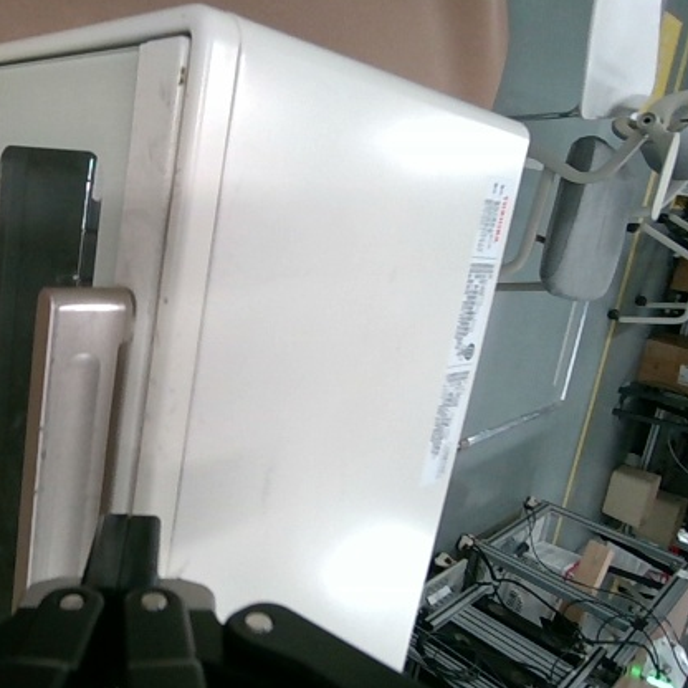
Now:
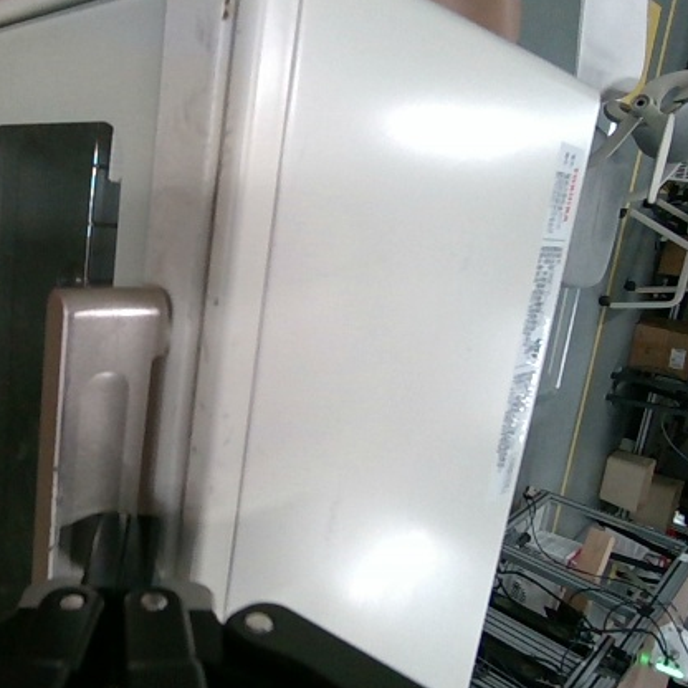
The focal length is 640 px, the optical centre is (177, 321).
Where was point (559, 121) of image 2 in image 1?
[488, 157]
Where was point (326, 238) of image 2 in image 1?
[260, 254]
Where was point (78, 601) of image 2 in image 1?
on the gripper
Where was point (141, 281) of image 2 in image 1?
[113, 283]
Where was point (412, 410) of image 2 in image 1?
[343, 398]
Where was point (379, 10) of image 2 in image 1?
[307, 75]
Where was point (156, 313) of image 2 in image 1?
[123, 308]
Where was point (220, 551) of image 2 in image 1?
[167, 499]
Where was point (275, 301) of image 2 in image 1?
[215, 303]
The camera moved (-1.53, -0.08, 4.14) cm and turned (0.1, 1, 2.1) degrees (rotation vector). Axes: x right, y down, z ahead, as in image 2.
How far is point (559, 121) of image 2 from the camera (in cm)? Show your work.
Same point in image 1: (488, 157)
Lens distortion: small
With the camera's turn undone = (488, 157) rotated by (-0.1, -1, -2.1) degrees = (468, 149)
Parallax in x = 468 - 559 = -91 px
Pixels from centre = 468 - 177 = 291 px
Depth = (focal length * move right - pixels from centre * move ahead) / parallax = (640 * (-1.53) - 291 * 4.14) / (-91) = (-979.2 - 1204.74) / (-91) = -2183.94 / (-91) = 24.0 cm
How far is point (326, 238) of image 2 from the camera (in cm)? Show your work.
Same point in image 1: (260, 254)
Lens distortion: small
With the camera's turn undone = (260, 254) rotated by (-0.1, -1, -2.1) degrees = (246, 252)
Parallax in x = 246 - 326 = -80 px
Pixels from centre = 246 - 177 = 69 px
Depth = (focal length * move right - pixels from centre * move ahead) / parallax = (640 * (-1.53) - 69 * 4.14) / (-80) = (-979.2 - 285.66) / (-80) = -1264.86 / (-80) = 15.8 cm
